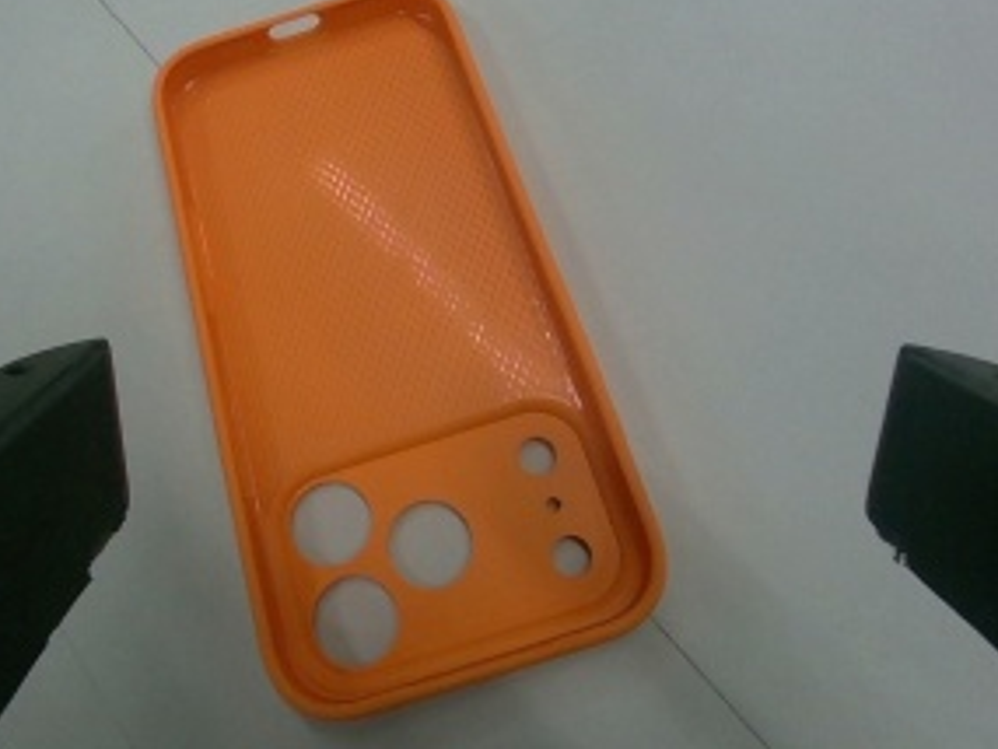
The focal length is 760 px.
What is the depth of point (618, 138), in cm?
17.6
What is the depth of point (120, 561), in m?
0.157
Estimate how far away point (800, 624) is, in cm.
14.2
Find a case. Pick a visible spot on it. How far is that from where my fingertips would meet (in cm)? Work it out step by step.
Where the fingertips would meet: at (482, 372), depth ≈ 11.2 cm
Case: at (400, 330), depth ≈ 16.5 cm
Ahead = object depth - fingertip depth = 16.5 - 11.2 = 5.3 cm
Right of the fingertips ≈ -1.3 cm
Down from the fingertips ≈ -0.6 cm
Straight-line distance = √(ahead² + right² + down²) = √(5.3² + (-1.3)² + (-0.6)²) = 5.5 cm
